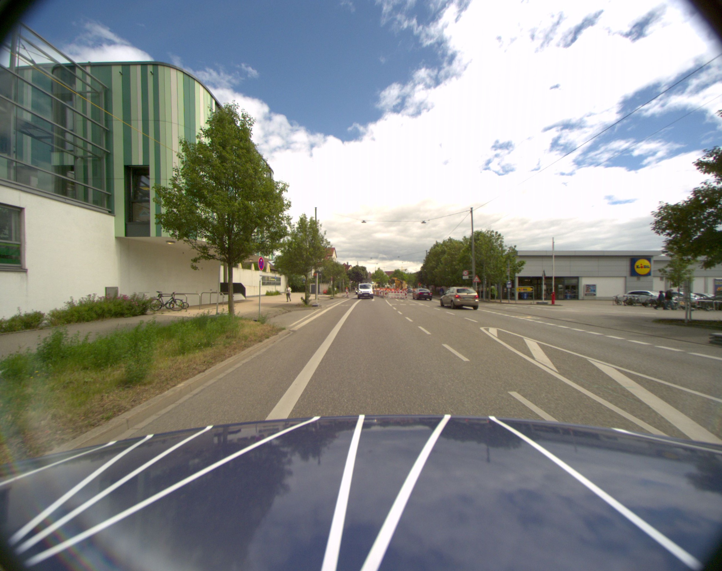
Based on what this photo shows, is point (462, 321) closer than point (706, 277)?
Yes

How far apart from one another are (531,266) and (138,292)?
4138 cm

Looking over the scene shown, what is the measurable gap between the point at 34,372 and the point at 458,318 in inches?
519

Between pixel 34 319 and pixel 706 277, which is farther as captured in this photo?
pixel 706 277

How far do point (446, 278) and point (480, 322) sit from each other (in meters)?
28.3

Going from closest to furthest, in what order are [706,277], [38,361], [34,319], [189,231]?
[38,361]
[189,231]
[34,319]
[706,277]

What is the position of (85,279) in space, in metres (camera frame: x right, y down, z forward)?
(-11.29, -0.35, 10.35)

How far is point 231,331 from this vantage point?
24.7ft

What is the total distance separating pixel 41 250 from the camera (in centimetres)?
892

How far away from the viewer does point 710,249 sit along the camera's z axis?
38.4 feet

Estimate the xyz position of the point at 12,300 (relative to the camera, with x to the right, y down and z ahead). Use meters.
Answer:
(-11.33, 0.41, 8.21)

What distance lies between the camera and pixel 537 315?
14560 millimetres

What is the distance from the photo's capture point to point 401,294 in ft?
122

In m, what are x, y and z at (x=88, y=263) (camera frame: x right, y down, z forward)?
(-11.27, -1.02, 10.42)

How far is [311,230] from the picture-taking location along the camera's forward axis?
19685 mm

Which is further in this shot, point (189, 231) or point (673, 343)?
point (673, 343)

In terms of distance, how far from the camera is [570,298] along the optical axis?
35297mm

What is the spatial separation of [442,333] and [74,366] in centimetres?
895

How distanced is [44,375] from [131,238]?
994cm

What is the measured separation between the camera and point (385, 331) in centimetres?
916

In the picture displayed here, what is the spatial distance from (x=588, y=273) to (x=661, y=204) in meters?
27.2

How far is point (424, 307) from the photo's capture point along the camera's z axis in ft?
62.4

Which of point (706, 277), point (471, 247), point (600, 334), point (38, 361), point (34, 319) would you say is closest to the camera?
point (38, 361)
